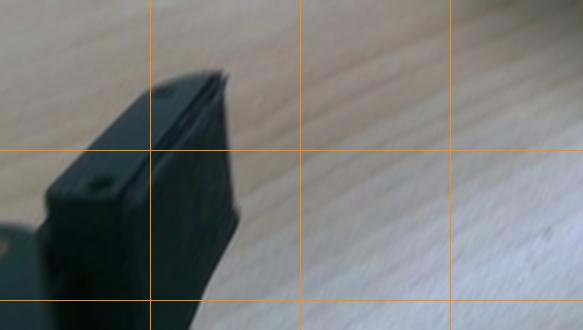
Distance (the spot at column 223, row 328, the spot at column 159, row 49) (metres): 0.10
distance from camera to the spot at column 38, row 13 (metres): 0.23
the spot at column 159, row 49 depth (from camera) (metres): 0.22
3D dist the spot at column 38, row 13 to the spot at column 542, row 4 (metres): 0.17
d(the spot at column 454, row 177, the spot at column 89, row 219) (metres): 0.13
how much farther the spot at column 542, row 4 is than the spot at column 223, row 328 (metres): 0.05
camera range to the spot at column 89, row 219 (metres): 0.07
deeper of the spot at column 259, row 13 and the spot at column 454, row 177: spot at column 259, row 13
